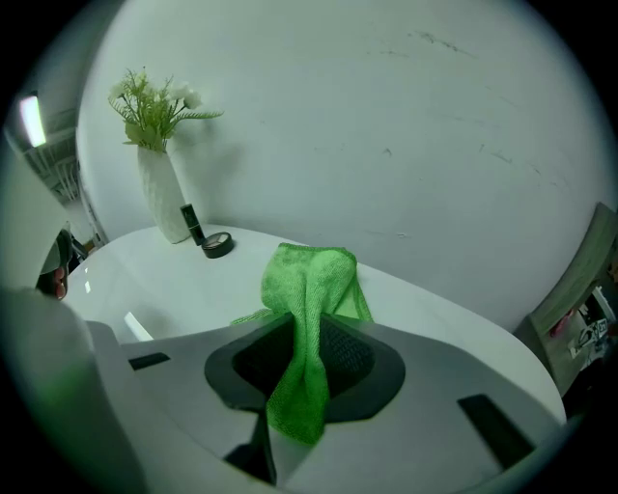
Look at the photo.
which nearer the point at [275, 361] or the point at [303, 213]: The point at [275, 361]
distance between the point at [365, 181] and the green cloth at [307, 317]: 0.189 metres
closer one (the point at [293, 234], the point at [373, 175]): The point at [373, 175]
